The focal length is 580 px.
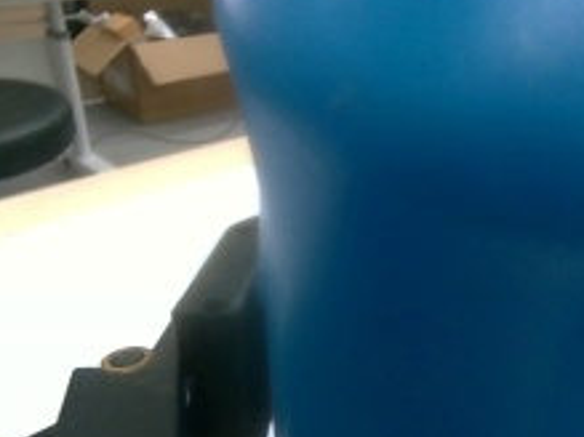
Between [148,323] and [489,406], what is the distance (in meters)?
0.26

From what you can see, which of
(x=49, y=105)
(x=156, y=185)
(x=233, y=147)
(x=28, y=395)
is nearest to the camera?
(x=28, y=395)

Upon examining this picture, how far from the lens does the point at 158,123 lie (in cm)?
227.2

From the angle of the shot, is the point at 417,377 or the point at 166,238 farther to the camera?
the point at 166,238

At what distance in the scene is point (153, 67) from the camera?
210.6cm

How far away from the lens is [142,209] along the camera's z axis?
1.307 feet

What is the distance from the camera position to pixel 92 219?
1.259 ft

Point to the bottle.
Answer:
(548, 209)

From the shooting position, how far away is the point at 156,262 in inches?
13.46

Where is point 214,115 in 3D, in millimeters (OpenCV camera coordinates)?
(-296, -407, 2379)

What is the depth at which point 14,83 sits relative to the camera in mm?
1076

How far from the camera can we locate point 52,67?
166.4cm

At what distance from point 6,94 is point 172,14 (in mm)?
1521

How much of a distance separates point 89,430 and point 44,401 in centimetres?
21.5

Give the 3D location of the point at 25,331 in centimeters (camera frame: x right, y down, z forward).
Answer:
(-12.5, 5.4, 29.2)

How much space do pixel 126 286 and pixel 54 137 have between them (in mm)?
694

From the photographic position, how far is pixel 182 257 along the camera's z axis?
1.139 ft

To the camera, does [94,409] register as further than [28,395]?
No
